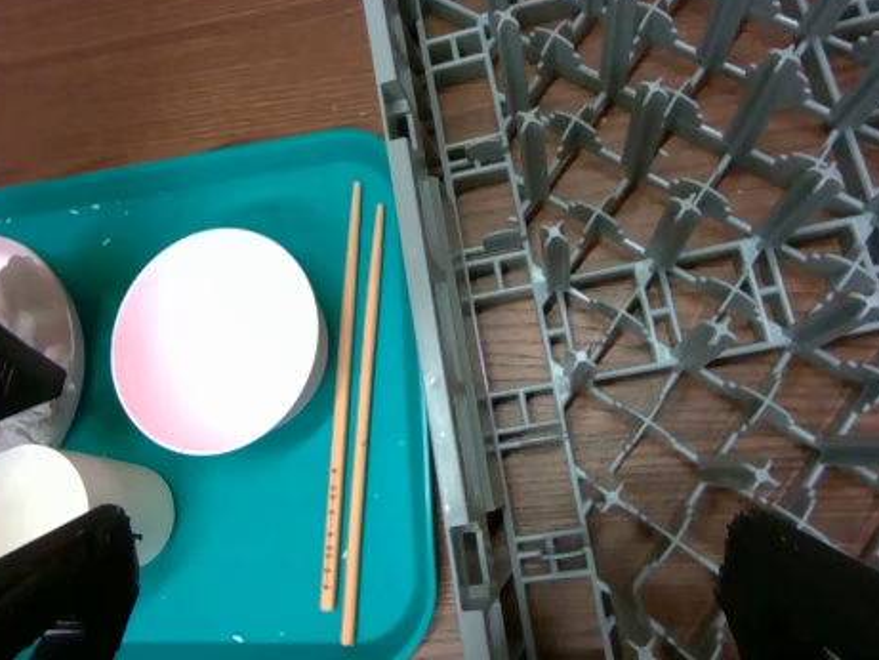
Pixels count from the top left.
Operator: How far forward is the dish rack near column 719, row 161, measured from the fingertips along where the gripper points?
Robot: 26.5 cm.
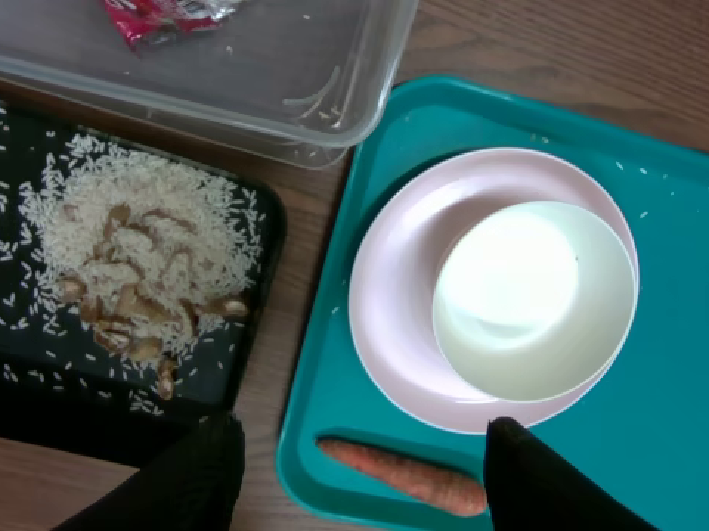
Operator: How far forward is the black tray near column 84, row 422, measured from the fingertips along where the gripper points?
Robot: 16.5 cm.
